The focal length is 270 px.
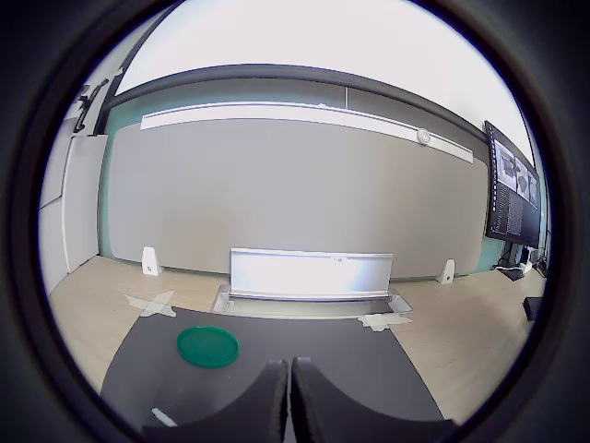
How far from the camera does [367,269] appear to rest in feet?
1.61

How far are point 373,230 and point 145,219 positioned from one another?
18.26 inches

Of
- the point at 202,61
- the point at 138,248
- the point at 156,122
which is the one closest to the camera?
the point at 202,61

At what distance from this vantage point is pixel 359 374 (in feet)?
0.83

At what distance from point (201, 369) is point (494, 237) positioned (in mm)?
714

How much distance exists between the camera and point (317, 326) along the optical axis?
36.4cm

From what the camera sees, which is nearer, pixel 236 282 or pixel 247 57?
pixel 247 57

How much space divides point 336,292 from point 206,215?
0.28m

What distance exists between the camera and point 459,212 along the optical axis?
0.48 m

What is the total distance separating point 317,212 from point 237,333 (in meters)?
0.25

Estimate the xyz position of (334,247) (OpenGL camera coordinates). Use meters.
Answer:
(0.068, -0.035, -0.486)

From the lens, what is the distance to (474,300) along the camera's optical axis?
16.26 inches

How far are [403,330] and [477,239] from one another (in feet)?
1.21

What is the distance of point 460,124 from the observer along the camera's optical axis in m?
0.43

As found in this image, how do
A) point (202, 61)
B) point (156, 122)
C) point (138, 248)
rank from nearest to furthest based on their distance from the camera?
1. point (202, 61)
2. point (156, 122)
3. point (138, 248)

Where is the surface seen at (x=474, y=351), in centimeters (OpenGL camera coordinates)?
(27.8, -19.3, -23.6)

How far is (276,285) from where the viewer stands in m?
0.48

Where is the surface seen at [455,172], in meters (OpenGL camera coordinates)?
(0.353, 0.127, -0.454)

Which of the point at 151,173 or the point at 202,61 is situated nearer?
the point at 202,61

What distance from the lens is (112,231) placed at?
1.490 feet

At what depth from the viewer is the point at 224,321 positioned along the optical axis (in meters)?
0.35

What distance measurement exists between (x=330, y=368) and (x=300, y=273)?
23.6 cm

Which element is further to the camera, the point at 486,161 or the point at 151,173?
the point at 486,161
